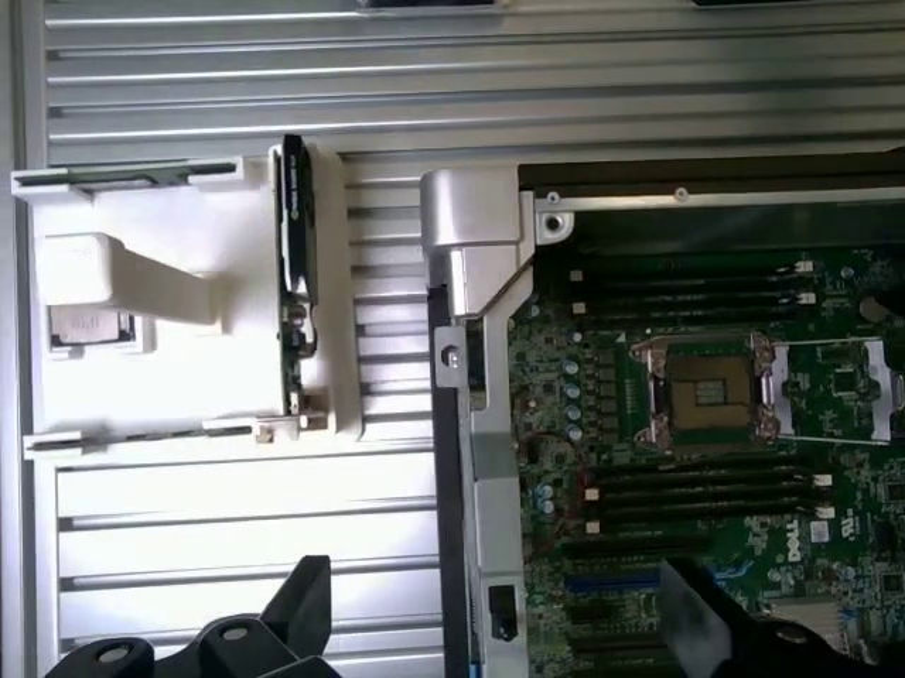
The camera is 14.9 inches above the table.
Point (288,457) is 0.0 inches above the table.
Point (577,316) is 1.1 inches above the table.
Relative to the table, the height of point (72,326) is 0.8 inches.
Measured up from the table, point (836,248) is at 0.7 inches.
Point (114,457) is 0.0 inches above the table.
